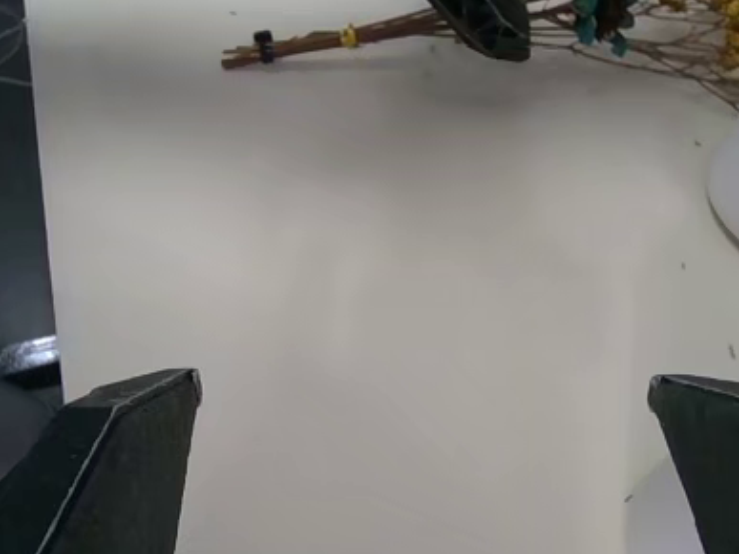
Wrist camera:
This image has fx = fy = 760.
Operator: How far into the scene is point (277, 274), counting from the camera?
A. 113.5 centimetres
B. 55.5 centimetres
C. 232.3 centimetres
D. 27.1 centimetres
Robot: D
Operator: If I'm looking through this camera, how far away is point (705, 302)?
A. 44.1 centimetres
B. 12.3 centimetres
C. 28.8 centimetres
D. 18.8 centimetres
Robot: C
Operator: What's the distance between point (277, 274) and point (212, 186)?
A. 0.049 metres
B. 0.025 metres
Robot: A
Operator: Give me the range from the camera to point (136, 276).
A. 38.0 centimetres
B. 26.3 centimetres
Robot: B
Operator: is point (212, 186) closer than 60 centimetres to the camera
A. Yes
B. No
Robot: A
